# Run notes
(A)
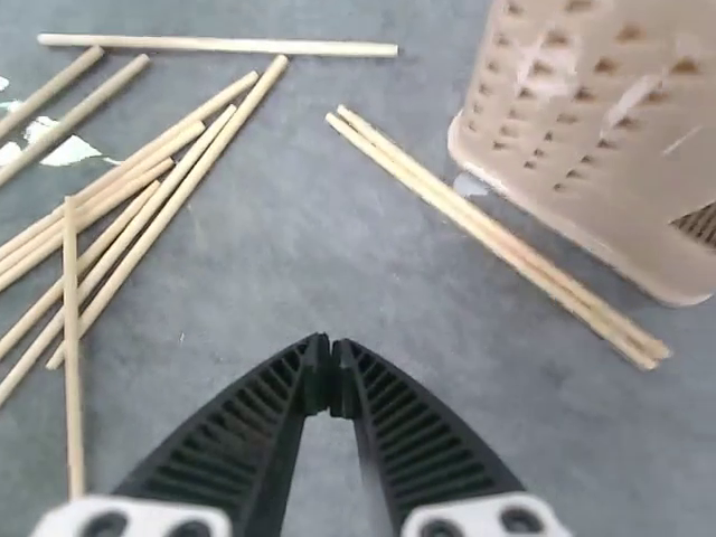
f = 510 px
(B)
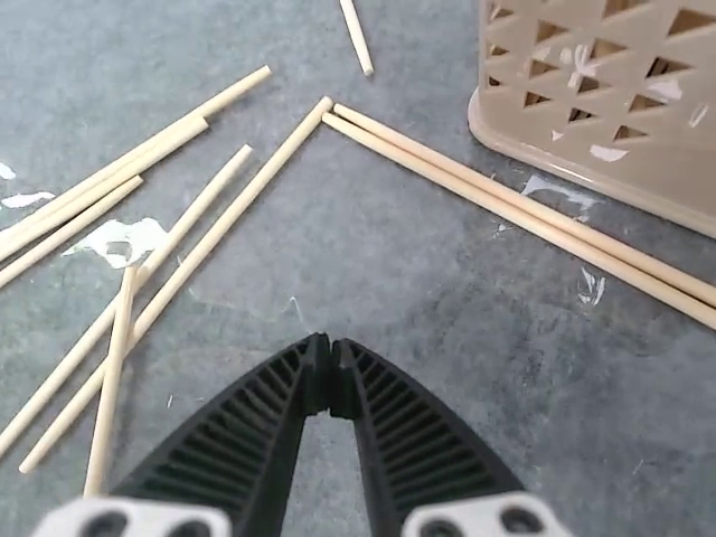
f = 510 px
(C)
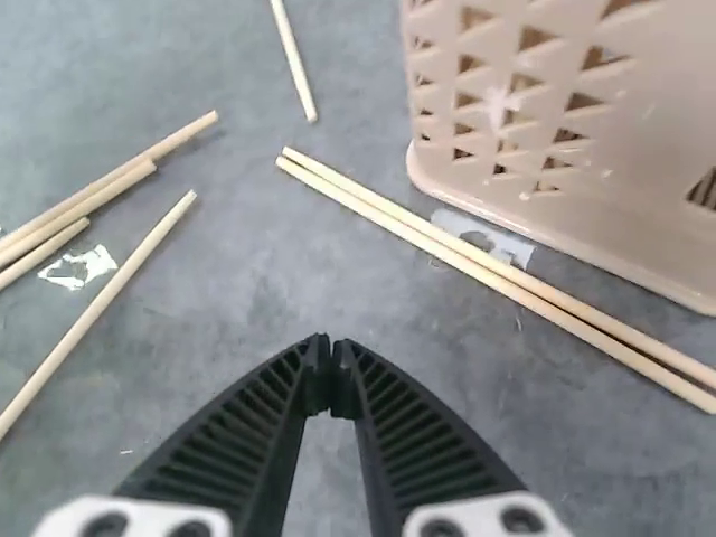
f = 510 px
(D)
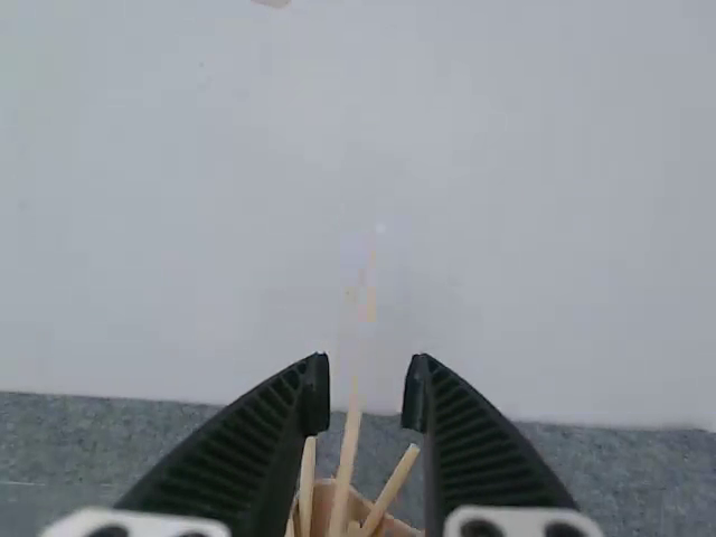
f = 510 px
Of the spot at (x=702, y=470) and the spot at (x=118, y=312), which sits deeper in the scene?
the spot at (x=702, y=470)
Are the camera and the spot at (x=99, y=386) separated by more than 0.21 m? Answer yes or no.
yes
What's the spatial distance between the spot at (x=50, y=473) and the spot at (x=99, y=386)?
0.086 m
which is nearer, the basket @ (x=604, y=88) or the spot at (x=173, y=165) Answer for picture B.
the basket @ (x=604, y=88)
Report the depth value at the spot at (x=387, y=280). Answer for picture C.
0.207 m
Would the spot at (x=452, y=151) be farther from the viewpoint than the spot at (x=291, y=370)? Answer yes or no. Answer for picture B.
yes
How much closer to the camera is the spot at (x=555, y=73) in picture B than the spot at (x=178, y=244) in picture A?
0.105 m
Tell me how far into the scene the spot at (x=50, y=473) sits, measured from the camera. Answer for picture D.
0.371 m
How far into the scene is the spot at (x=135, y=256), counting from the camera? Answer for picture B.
0.223 m
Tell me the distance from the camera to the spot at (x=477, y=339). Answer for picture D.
0.444 m
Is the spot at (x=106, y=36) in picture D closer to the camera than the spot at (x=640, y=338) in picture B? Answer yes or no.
no
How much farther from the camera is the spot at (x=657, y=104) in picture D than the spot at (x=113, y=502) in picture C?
0.280 m
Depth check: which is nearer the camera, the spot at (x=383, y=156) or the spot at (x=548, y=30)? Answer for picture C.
the spot at (x=548, y=30)
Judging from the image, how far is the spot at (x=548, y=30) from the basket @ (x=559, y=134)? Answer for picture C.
0.037 m
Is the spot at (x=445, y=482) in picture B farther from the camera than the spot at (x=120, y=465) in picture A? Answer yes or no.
no
